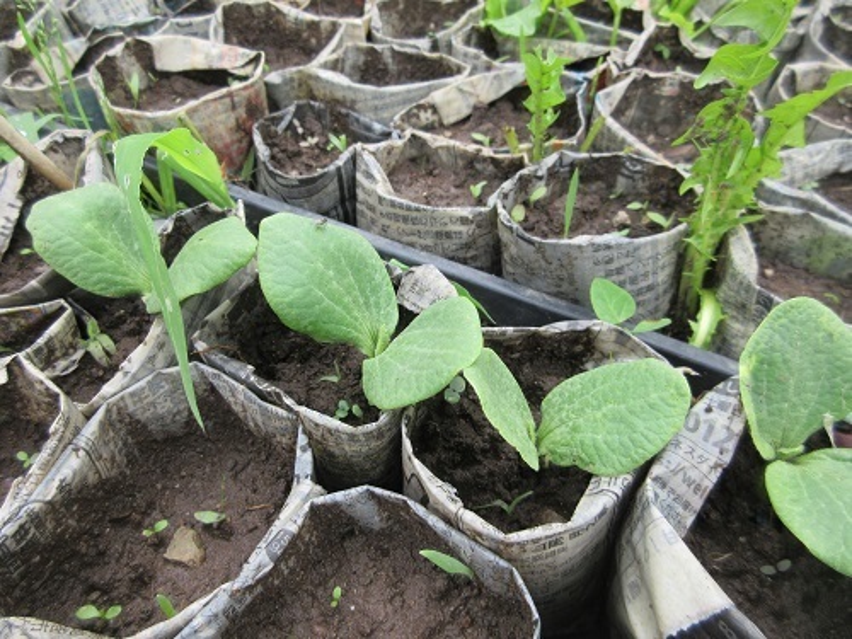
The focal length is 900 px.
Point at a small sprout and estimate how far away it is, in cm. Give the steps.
Pixel: (447, 563)
Endpoints: (421, 551), (472, 575)
Span in pixels = √((472 − 421)² + (575 − 551)²) = 56 px
Actual span ≈ 1.8 cm
Depth = focal length × actual span ÷ span in pixels = 900 × 1.8 ÷ 56 = 28.9 cm
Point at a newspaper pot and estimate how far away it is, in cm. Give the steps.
Pixel: (321, 428)
Endpoints: (215, 309), (397, 486)
Span in pixels = √((397 − 215)² + (486 − 309)²) = 254 px
Actual span ≈ 9.4 cm
Depth = focal length × actual span ÷ span in pixels = 900 × 9.4 ÷ 254 = 33.3 cm
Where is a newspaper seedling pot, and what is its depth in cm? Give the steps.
Pixel: (602, 249)
Endpoints: (498, 217), (680, 242)
Span in pixels = √((680 − 498)² + (242 − 217)²) = 184 px
Actual span ≈ 8.0 cm
Depth = focal length × actual span ÷ span in pixels = 900 × 8.0 ÷ 184 = 39.1 cm
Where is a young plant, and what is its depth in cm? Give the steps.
Pixel: (132, 242)
Endpoints: (57, 195), (224, 280)
Span in pixels = √((224 − 57)² + (280 − 195)²) = 187 px
Actual span ≈ 6.8 cm
Depth = focal length × actual span ÷ span in pixels = 900 × 6.8 ÷ 187 = 32.7 cm
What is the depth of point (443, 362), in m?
0.266
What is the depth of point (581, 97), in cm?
47.8
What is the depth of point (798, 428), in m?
0.288
